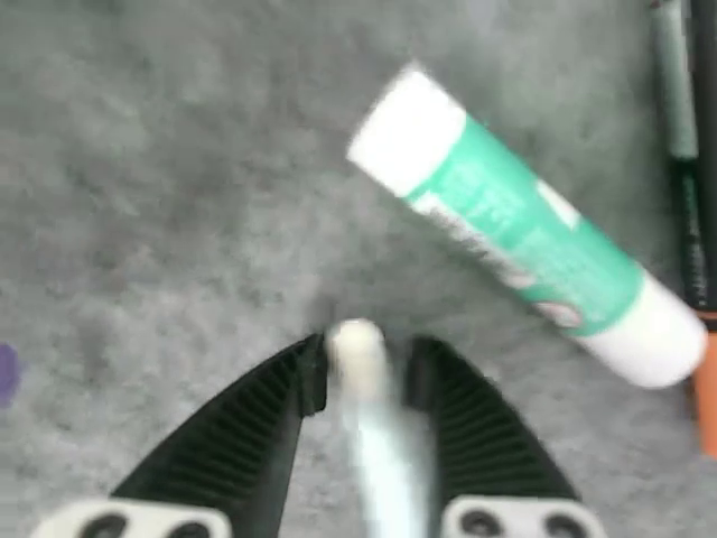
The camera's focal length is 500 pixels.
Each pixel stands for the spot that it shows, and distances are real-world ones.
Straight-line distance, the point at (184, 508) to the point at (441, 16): 9.3 centimeters.
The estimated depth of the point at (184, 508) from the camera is 7.6 centimeters.
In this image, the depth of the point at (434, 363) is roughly 11.0 centimeters.
